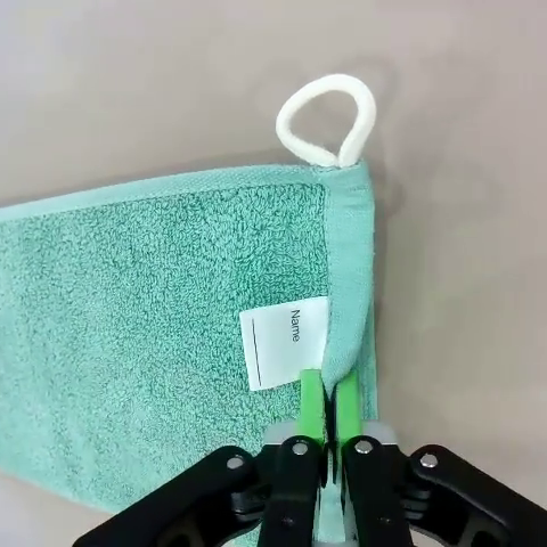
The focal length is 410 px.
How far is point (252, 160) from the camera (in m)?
0.15
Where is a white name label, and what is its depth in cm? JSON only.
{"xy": [284, 342], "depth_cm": 14.0}
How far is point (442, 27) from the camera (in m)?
0.12
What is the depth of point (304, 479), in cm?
9.0
